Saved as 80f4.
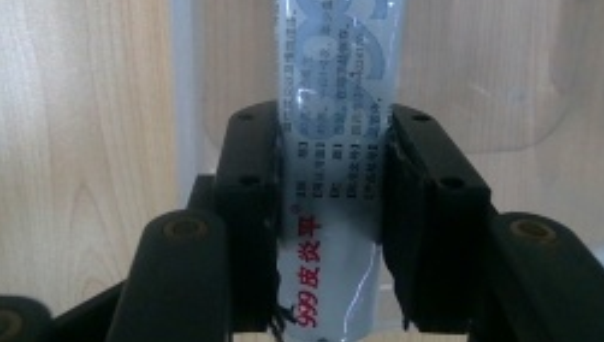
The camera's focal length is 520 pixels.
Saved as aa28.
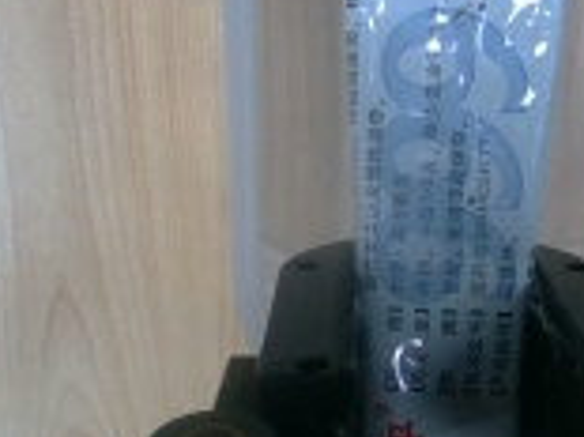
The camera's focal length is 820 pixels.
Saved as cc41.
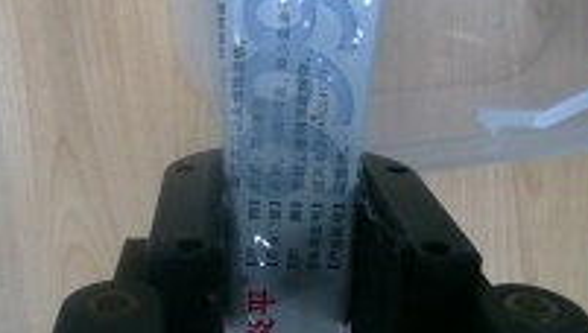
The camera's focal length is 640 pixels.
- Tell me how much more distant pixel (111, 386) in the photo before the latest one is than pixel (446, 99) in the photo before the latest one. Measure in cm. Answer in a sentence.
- My estimate is 17.1 centimetres.
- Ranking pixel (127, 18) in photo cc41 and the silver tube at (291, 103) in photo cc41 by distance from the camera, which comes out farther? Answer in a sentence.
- Pixel (127, 18) in photo cc41 is more distant.
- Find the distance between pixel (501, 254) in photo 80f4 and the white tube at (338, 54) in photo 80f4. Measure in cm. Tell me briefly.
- ~3.8 centimetres
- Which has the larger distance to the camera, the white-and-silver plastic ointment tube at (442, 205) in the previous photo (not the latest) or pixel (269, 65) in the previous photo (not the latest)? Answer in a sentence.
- Pixel (269, 65) in the previous photo (not the latest) sits farther back.
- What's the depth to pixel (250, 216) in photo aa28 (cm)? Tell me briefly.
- Approximately 24.9 centimetres.
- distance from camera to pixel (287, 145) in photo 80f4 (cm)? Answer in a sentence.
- The camera is 9.0 centimetres from pixel (287, 145) in photo 80f4.
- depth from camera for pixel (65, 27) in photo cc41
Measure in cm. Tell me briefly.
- About 24.0 centimetres.
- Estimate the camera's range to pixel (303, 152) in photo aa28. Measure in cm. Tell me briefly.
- Approximately 24.7 centimetres.
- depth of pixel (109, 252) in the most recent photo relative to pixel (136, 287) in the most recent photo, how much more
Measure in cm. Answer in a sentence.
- The gap is 19.2 centimetres.
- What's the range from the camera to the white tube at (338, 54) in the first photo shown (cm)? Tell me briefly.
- Roughly 8.3 centimetres from the viewpoint.
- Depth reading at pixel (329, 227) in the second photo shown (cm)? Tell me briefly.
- Around 25.3 centimetres.
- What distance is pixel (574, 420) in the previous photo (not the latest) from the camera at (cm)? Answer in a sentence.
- I'd say 7.6 centimetres.
